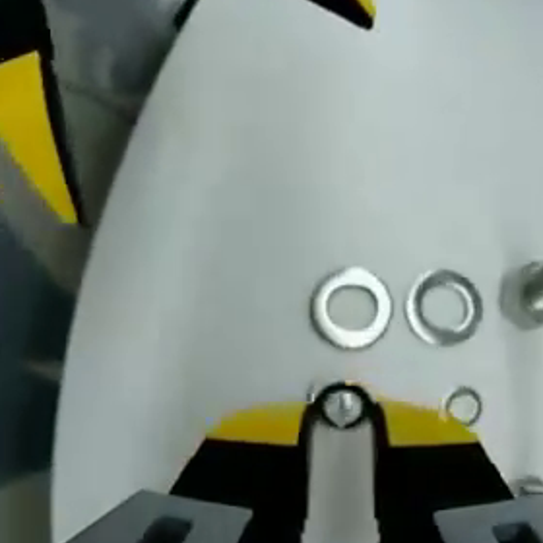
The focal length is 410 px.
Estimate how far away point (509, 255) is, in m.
0.188
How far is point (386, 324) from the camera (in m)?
0.171
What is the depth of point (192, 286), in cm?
17.8
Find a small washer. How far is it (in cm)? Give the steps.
Pixel: (355, 278)
Edge pixels: (323, 281), (380, 337)
Apparent size = sqrt((380 - 323)^2 + (337 - 281)^2) = 80 px
Real size: about 3.4 cm
Depth = focal length * real size / apparent size = 410 * 3.4 / 80 = 17.4 cm
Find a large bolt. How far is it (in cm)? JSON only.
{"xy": [536, 291], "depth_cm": 15.6}
